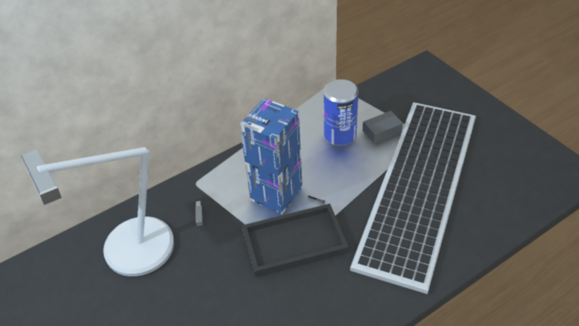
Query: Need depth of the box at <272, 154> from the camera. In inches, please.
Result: 39.0 inches
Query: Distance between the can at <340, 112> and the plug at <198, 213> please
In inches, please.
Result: 12.8 inches
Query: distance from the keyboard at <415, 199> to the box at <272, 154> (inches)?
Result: 11.2 inches
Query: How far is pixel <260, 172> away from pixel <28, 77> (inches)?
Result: 23.1 inches
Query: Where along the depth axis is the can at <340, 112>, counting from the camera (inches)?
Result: 44.9 inches
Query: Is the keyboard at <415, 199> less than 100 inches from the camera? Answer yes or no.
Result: yes
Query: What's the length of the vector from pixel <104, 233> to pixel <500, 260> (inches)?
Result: 27.4 inches
